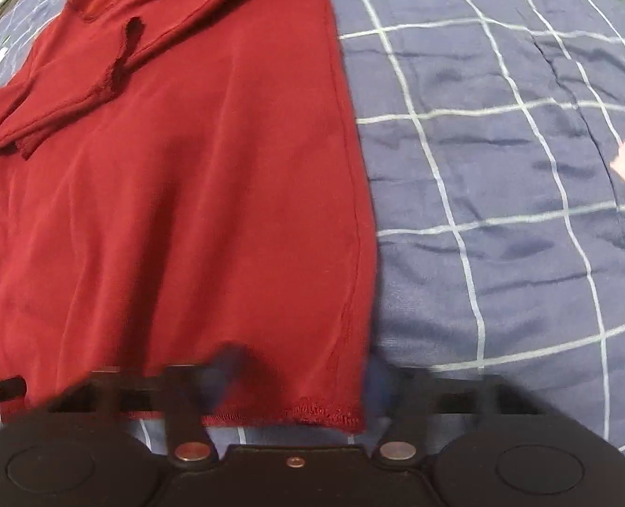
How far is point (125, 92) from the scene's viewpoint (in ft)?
0.73

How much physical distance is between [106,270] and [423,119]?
0.20 metres

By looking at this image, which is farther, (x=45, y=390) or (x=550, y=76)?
(x=45, y=390)

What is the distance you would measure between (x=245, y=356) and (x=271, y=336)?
0.02 metres

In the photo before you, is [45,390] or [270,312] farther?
[45,390]

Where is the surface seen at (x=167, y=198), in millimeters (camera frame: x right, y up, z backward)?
(-81, 31, -184)

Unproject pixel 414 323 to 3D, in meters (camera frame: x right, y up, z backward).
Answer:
(0.047, -0.032, -0.153)

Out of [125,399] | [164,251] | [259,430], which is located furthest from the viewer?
[164,251]

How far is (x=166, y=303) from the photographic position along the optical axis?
0.588 ft

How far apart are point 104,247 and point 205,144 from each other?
8.8 centimetres

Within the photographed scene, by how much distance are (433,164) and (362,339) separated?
0.313 ft

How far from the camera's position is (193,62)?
207mm

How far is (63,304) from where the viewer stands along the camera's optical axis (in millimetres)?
203

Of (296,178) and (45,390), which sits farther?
(45,390)

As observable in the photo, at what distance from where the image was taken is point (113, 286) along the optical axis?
176 millimetres

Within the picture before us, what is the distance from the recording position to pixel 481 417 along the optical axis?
6.4 centimetres

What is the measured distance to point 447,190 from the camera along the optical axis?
164mm

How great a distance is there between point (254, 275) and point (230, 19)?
0.19 m

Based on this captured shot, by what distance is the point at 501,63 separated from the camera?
16.8 centimetres

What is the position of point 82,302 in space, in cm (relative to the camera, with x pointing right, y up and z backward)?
(-14.4, -3.0, -18.4)

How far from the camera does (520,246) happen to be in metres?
0.15

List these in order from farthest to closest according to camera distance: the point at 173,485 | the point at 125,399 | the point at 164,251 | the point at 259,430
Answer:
the point at 164,251
the point at 259,430
the point at 125,399
the point at 173,485

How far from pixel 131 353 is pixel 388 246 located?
15.2 centimetres
